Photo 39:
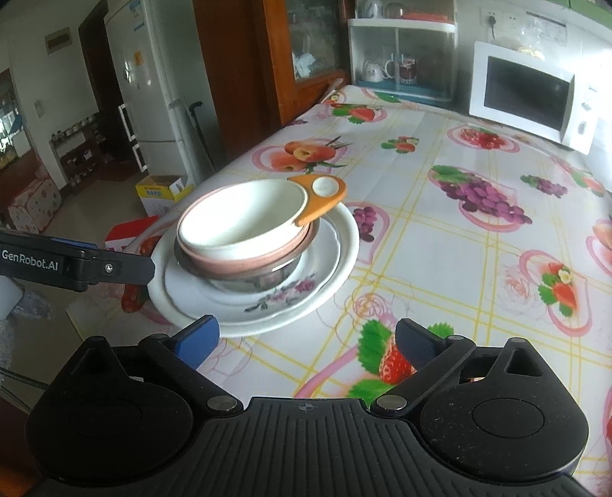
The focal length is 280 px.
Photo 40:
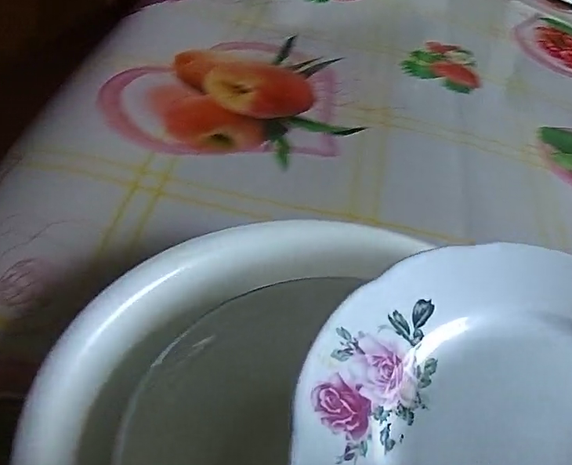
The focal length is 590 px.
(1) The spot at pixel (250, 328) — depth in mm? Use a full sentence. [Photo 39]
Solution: The distance between the lens and the spot at pixel (250, 328) is 212 mm.
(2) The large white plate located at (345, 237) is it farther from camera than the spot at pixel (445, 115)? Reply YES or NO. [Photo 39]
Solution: NO
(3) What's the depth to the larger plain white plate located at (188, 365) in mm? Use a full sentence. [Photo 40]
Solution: The depth of the larger plain white plate located at (188, 365) is 214 mm.
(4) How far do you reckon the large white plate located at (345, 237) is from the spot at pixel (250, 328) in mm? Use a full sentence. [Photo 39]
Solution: The segment joining the large white plate located at (345, 237) and the spot at pixel (250, 328) has a length of 132 mm.
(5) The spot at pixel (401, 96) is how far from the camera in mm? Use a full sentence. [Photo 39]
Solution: Seen from the camera, the spot at pixel (401, 96) lies at a depth of 831 mm.
